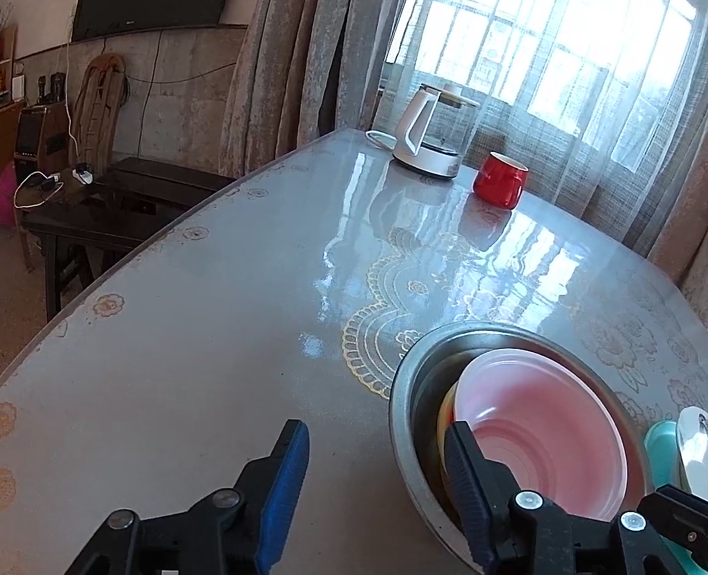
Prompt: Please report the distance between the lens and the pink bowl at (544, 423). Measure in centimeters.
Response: 18.8 centimeters

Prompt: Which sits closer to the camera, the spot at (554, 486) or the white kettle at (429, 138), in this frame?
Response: the spot at (554, 486)

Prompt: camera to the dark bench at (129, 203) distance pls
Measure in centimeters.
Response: 114.5 centimeters

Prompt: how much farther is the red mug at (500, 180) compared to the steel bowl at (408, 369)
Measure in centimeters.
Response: 41.0 centimeters

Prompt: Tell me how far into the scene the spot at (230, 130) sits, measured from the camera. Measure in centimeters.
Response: 115.9 centimeters

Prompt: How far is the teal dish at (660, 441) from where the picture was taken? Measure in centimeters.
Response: 22.2 centimeters

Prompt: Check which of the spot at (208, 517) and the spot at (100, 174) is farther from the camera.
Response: the spot at (100, 174)

